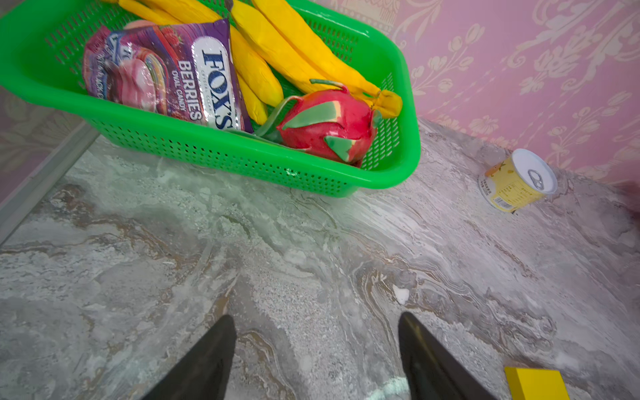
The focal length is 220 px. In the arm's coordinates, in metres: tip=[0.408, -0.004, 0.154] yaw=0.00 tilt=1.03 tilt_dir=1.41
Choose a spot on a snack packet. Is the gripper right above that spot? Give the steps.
Snack packet: at (163, 70)
Going straight down, the gripper lands at: (277, 333)
Gap right in the picture ≈ -0.140 m
Gap up in the picture ≈ 0.206 m
Picture right, in the arm's axes = (cos(yaw), sin(yaw)) = (cos(0.00), sin(0.00)) = (1.000, 0.000)
Picture up, in the arm's axes = (-sin(yaw), cos(yaw)) = (0.000, 1.000)
Move = gap right · picture right + gap up · picture up = -0.140 · (1.000, 0.000) + 0.206 · (0.000, 1.000) = (-0.140, 0.206) m
New position = tip + move = (0.408, -0.004) + (-0.140, 0.206) = (0.268, 0.202) m
Length of the move = √((-0.140)² + 0.206²) = 0.249 m
Lined up (within 0.02 m)? 0.249 ≥ 0.02, so no
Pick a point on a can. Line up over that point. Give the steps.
Can: at (521, 179)
Going straight down, the gripper lands at: (277, 333)
Gap right in the picture ≈ 0.322 m
Gap up in the picture ≈ 0.179 m
Picture right, in the arm's axes = (cos(yaw), sin(yaw)) = (cos(0.00), sin(0.00)) = (1.000, 0.000)
Picture up, in the arm's axes = (-sin(yaw), cos(yaw)) = (0.000, 1.000)
Move = gap right · picture right + gap up · picture up = 0.322 · (1.000, 0.000) + 0.179 · (0.000, 1.000) = (0.322, 0.179) m
New position = tip + move = (0.408, -0.004) + (0.322, 0.179) = (0.730, 0.175) m
Length of the move = √(0.322² + 0.179²) = 0.368 m
Already lined up (within 0.02 m)? 0.368 ≥ 0.02, so no
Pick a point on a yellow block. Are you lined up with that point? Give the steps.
Yellow block: at (532, 384)
Going straight down, the gripper lands at: (277, 333)
Gap right in the picture ≈ 0.269 m
Gap up in the picture ≈ -0.042 m
Picture right, in the arm's axes = (cos(yaw), sin(yaw)) = (cos(0.00), sin(0.00)) = (1.000, 0.000)
Picture up, in the arm's axes = (-sin(yaw), cos(yaw)) = (0.000, 1.000)
Move = gap right · picture right + gap up · picture up = 0.269 · (1.000, 0.000) + (-0.042) · (0.000, 1.000) = (0.269, -0.042) m
New position = tip + move = (0.408, -0.004) + (0.269, -0.042) = (0.677, -0.046) m
Length of the move = √(0.269² + (-0.042)²) = 0.272 m
Lined up (within 0.02 m)? 0.272 ≥ 0.02, so no
